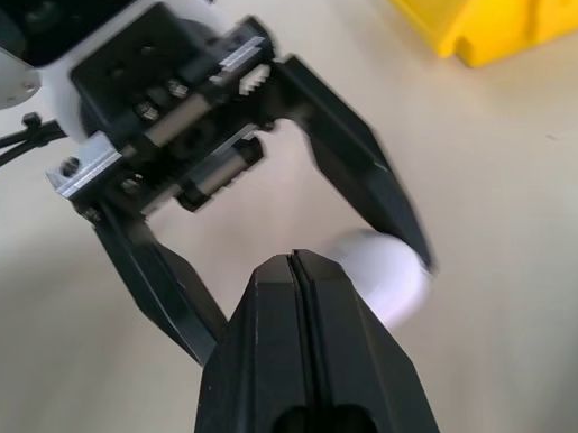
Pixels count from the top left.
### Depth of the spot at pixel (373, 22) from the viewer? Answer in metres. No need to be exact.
It's about 0.31 m away.

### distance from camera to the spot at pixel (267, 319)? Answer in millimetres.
Estimated at 67 mm.

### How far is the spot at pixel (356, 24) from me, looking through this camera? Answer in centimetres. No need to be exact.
It's 31 cm away.

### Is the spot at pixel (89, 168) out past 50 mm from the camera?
Yep

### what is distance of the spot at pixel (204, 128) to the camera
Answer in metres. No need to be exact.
Looks like 0.14 m.

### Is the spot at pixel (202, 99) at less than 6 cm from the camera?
Nope

